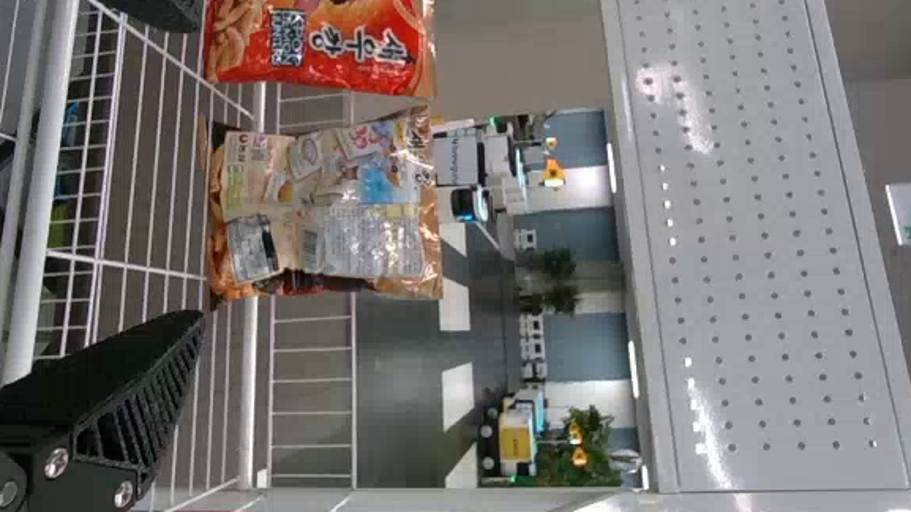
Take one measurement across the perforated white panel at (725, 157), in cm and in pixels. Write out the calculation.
Real span ≈ 19.9 cm
Edge pixels: (620, 181), (853, 130)
Span in pixels = sqrt((853 - 620)^2 + (181 - 130)^2) = 239 px
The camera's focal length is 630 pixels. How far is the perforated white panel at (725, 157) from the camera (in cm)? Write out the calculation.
Distance = focal length * real span / span in pixels = 630 * 19.9 / 239 = 52.5 cm
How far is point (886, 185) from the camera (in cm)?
224.5
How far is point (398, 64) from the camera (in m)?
0.58
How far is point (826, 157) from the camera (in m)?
0.52
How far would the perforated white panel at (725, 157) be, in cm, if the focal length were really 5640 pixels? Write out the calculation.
Distance = focal length * real span / span in pixels = 5640 * 19.9 / 239 = 469.6 cm
